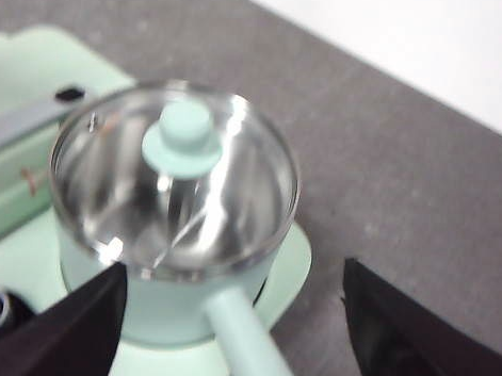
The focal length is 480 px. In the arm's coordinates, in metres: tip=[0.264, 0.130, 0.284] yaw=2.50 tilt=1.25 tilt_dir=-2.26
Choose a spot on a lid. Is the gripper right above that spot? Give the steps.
Lid: at (156, 206)
Going straight down, the gripper lands: below the image
Offset right in the image ≈ -0.035 m
Offset up in the image ≈ 0.169 m
Image right, in the arm's axes = (cos(yaw), sin(yaw)) = (cos(2.50), sin(2.50)) = (-0.801, 0.598)
Image up, in the arm's axes = (-sin(yaw), cos(yaw)) = (-0.598, -0.801)
Move = offset right × image right + offset up × image up = -0.035 × (-0.801, 0.598) + 0.169 × (-0.598, -0.801) = (-0.073, -0.156) m
New position = tip + move = (0.264, 0.130) + (-0.073, -0.156) = (0.191, -0.026) m
Distance to move = √((-0.073)² + (-0.156)²) = 0.172 m
Lined up (within 0.02 m)? 0.172 ≥ 0.02, so no
